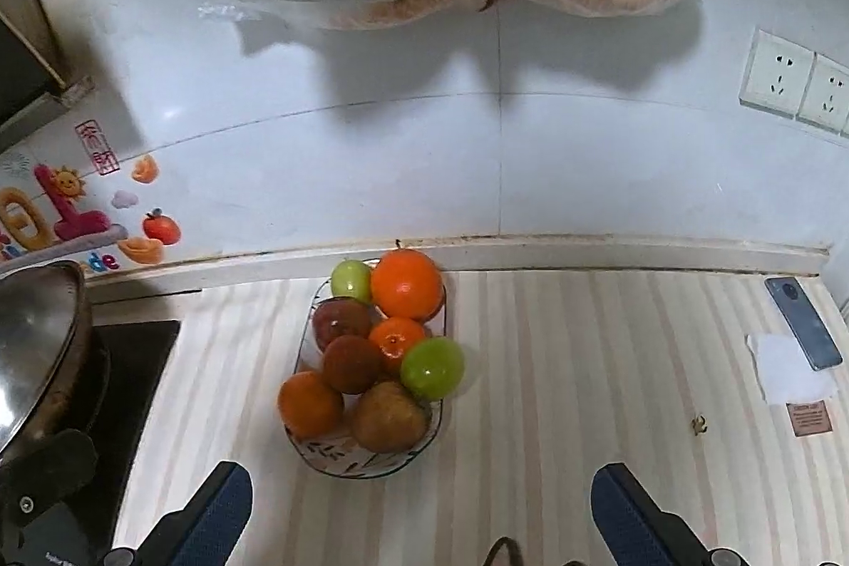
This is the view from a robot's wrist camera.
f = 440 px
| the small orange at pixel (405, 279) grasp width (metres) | 0.075 |
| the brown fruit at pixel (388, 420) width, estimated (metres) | 0.061 |
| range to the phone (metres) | 0.457 |
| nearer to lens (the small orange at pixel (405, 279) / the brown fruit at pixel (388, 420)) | brown fruit |
